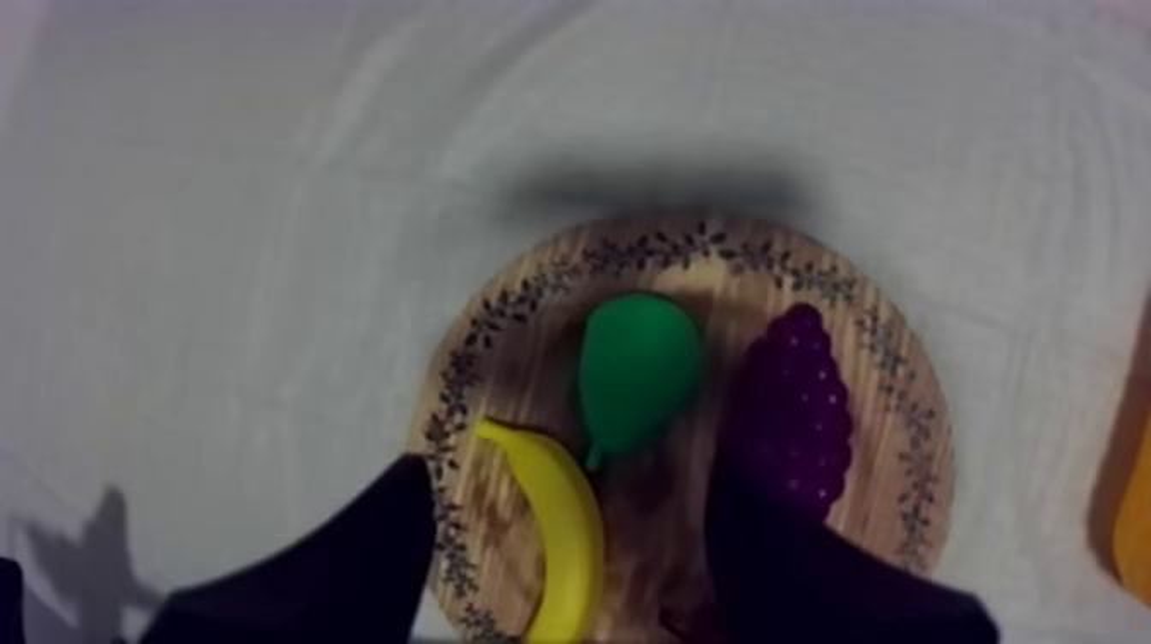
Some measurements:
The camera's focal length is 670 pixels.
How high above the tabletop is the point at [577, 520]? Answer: The point at [577, 520] is 1.2 inches above the tabletop.
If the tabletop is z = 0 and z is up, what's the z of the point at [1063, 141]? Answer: The point at [1063, 141] is 0.0 inches above the tabletop.
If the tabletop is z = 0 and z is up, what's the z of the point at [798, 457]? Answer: Measured up from the tabletop, the point at [798, 457] is at 2.0 inches.
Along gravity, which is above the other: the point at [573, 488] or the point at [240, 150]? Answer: The one that's higher is the point at [573, 488].
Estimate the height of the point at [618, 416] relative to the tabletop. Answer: Measured up from the tabletop, the point at [618, 416] is at 1.6 inches.
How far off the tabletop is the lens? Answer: The lens's height over the tabletop is 14.3 inches.
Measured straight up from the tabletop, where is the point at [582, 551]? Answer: Measured up from the tabletop, the point at [582, 551] is at 1.3 inches.
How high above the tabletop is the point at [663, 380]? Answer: The point at [663, 380] is 1.7 inches above the tabletop.
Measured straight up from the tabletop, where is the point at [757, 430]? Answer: Measured up from the tabletop, the point at [757, 430] is at 1.8 inches.
